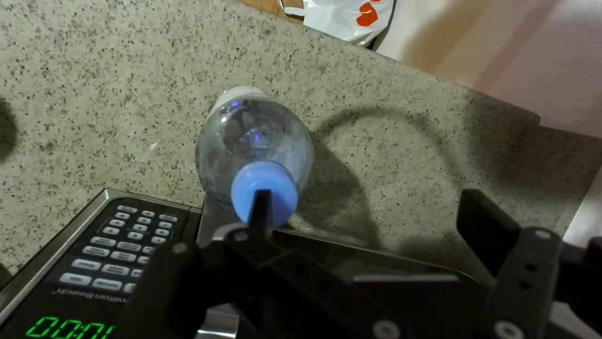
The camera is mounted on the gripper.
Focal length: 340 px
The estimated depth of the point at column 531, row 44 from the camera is 543 mm.
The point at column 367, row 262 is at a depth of 405 mm.
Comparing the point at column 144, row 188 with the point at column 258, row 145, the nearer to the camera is the point at column 258, row 145.
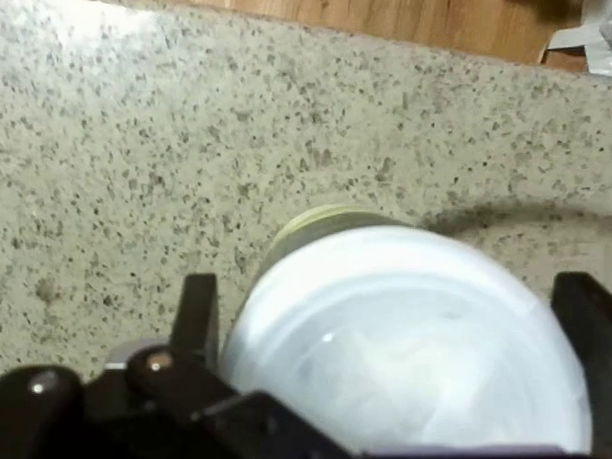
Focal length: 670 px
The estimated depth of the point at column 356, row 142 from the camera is 353 mm.
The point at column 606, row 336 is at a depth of 132 mm.
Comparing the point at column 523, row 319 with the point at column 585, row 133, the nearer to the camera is the point at column 523, row 319.
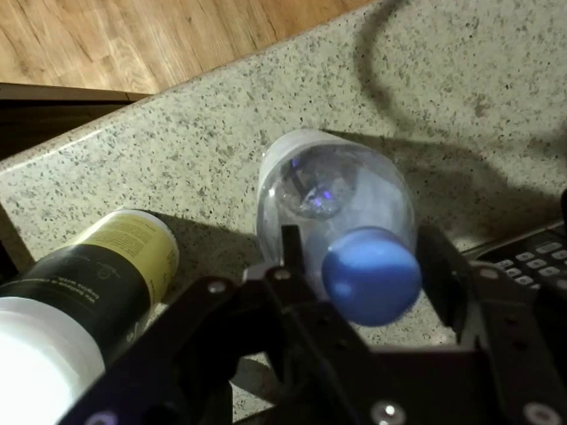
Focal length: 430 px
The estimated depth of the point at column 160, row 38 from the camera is 1148 mm.
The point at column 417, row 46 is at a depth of 365 mm.
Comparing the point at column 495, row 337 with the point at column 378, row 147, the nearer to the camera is the point at column 495, row 337.
